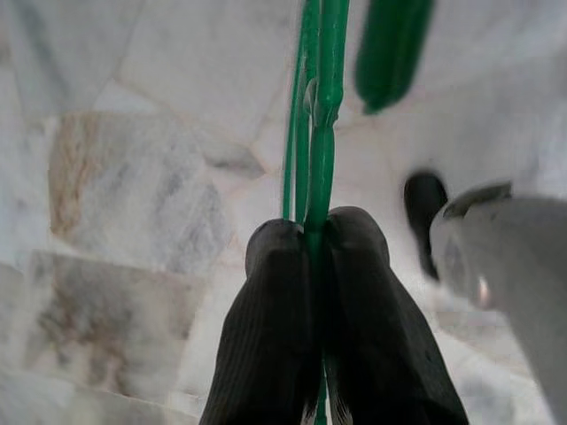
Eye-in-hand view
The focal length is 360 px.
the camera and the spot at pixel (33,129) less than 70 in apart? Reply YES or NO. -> YES
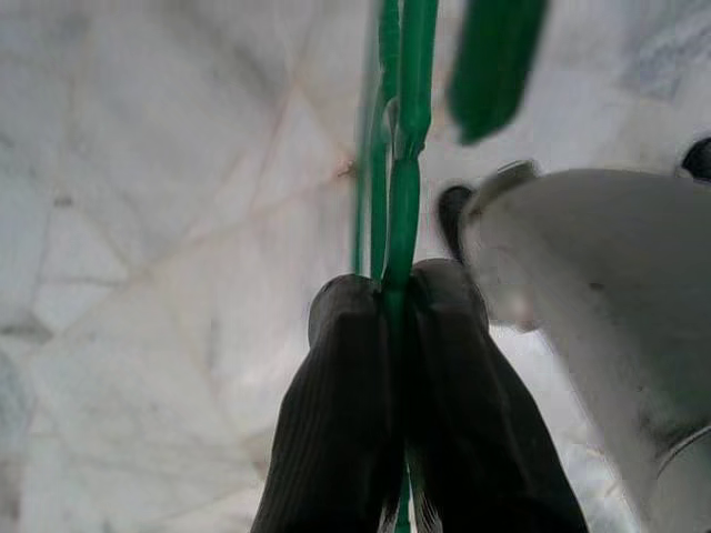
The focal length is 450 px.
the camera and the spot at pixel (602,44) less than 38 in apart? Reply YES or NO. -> YES
